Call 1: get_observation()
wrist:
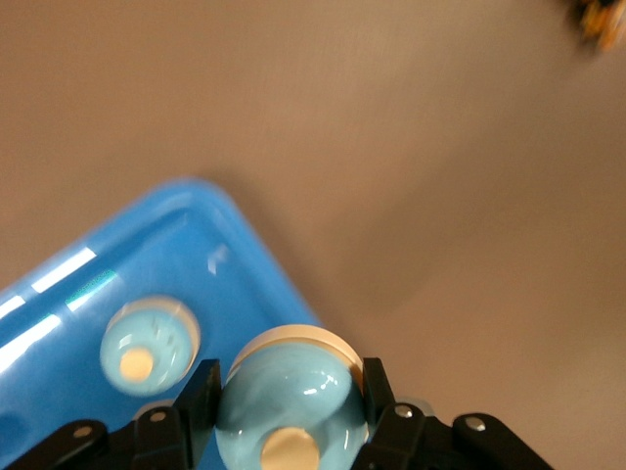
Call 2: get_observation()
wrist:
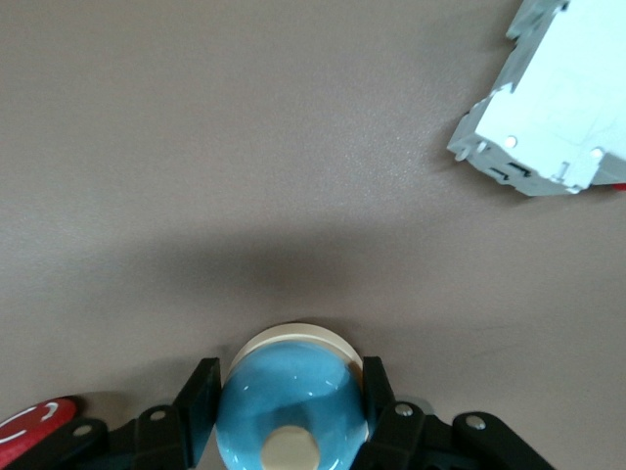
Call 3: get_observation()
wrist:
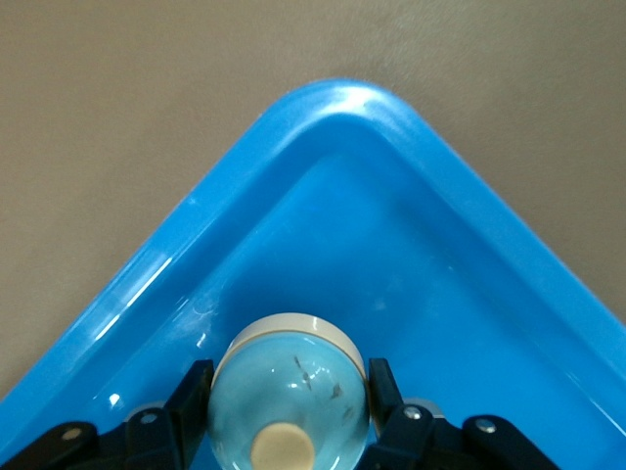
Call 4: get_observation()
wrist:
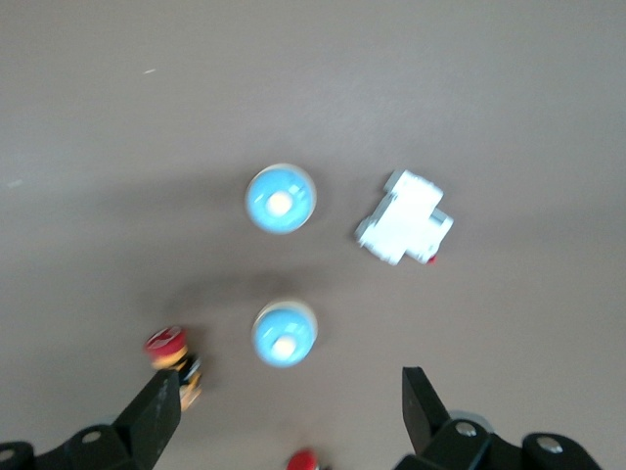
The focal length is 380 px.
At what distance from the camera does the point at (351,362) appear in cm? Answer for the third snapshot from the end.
About 14.9 cm.

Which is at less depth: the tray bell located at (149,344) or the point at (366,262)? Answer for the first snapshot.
The tray bell located at (149,344) is closest.

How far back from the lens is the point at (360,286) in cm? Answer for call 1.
About 29.5 cm from the camera.

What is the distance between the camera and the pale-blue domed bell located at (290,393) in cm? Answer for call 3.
Approximately 12.0 cm.

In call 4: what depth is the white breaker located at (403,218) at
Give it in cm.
34.3 cm, roughly.

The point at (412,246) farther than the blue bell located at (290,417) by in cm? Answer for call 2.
3.6 cm farther.

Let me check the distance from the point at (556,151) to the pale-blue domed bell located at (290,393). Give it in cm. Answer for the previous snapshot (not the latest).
Estimated: 15.0 cm.

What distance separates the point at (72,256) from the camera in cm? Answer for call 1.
About 23.2 cm from the camera.

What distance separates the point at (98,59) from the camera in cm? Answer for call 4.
Around 33.4 cm.

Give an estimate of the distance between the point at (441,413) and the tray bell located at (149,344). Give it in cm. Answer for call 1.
About 23.9 cm.

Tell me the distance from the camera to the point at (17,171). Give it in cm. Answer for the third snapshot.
The point at (17,171) sits about 17.1 cm away.

